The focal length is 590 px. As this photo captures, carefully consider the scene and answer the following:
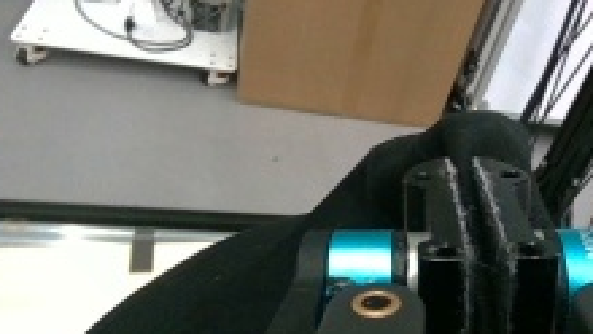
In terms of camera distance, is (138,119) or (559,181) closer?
(559,181)

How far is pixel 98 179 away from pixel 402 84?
3.307 ft

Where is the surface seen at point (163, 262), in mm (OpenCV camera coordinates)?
(-128, 95, 610)

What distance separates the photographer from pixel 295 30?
1887 mm

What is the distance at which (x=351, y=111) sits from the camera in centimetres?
207.9

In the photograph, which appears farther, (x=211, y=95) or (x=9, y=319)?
(x=211, y=95)

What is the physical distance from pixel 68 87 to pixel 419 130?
45.23 inches

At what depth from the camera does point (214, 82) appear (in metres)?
2.078

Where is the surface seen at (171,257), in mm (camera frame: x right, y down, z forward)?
(-122, 91, 618)

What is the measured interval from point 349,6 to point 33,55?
985mm

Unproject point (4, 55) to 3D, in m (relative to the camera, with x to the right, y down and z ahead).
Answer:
(-0.889, -0.347, 2.008)

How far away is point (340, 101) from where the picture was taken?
2.051m

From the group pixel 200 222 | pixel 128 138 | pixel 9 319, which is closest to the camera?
pixel 9 319

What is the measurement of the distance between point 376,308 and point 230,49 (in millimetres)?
2125

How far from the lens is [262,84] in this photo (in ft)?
6.577

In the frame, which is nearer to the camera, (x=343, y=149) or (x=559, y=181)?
(x=559, y=181)

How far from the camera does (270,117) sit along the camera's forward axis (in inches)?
78.70

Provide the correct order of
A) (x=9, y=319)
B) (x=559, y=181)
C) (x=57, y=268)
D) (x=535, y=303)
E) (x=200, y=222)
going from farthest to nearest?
(x=200, y=222) → (x=559, y=181) → (x=57, y=268) → (x=9, y=319) → (x=535, y=303)

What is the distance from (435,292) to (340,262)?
0.014 m

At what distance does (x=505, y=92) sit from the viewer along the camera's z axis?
79.31 inches

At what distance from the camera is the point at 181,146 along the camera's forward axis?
1798 millimetres

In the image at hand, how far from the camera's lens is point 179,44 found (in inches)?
82.90

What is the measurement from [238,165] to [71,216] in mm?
471
